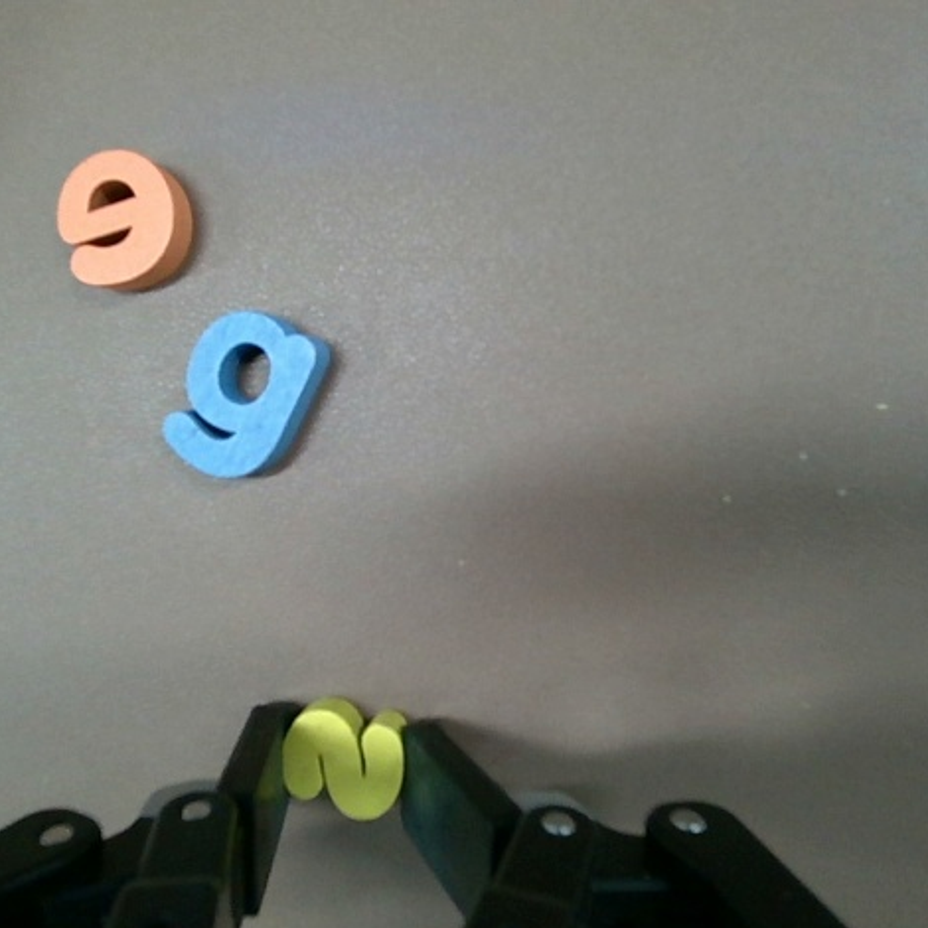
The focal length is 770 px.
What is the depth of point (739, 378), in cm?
13.7
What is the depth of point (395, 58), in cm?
14.6
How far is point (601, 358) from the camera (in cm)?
14.2
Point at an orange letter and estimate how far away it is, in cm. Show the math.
Location: (123, 212)
Endpoints: (125, 151), (125, 289)
Size in pixels = 289 − 151 = 138 px
Real size ≈ 2.7 cm
Distance = focal length × real size ÷ size in pixels = 770 × 2.7 ÷ 138 = 15.1 cm
